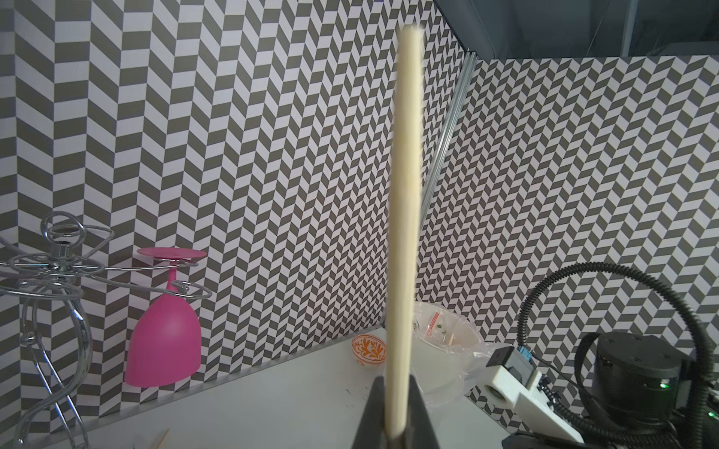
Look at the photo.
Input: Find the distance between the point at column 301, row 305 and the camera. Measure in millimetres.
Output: 656 mm
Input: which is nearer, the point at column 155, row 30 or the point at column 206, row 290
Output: the point at column 155, row 30
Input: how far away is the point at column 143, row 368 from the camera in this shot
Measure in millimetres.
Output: 322 mm
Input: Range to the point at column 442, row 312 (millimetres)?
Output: 630 mm
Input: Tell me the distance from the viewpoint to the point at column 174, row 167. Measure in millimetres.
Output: 384 mm
